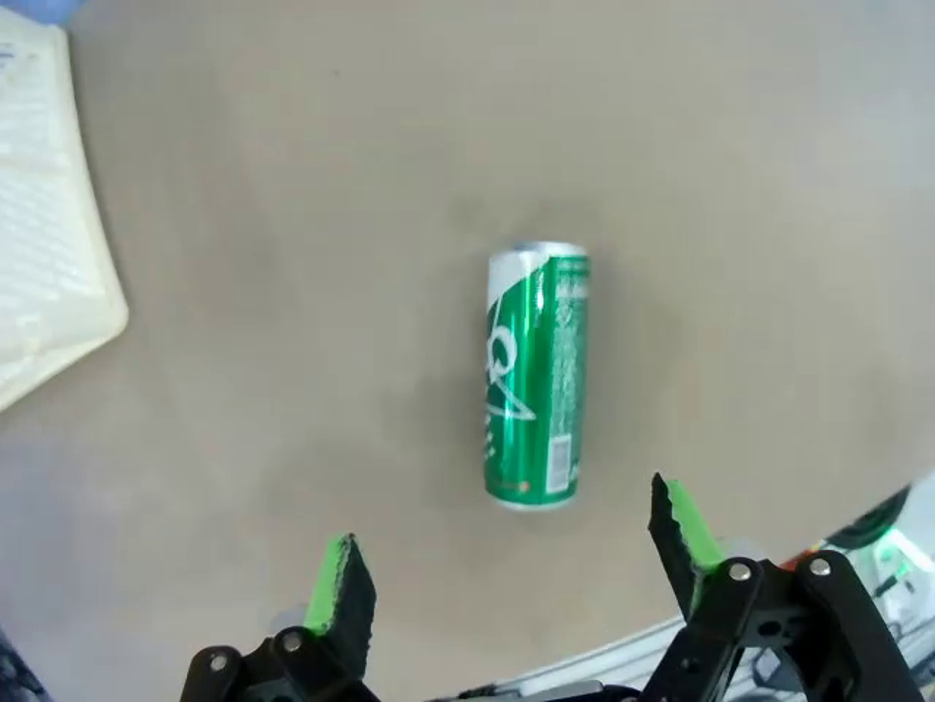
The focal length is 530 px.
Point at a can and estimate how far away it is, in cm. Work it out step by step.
Location: (536, 378)
Endpoints: (532, 508), (539, 244)
Size in the image = √((539 - 532)² + (508 - 244)²) = 264 px
Physical size ≈ 12.0 cm
Depth = focal length · physical size / size in the image = 530 · 12.0 / 264 = 24.1 cm
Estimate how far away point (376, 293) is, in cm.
25.5
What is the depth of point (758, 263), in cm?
28.5
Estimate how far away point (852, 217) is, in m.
0.287
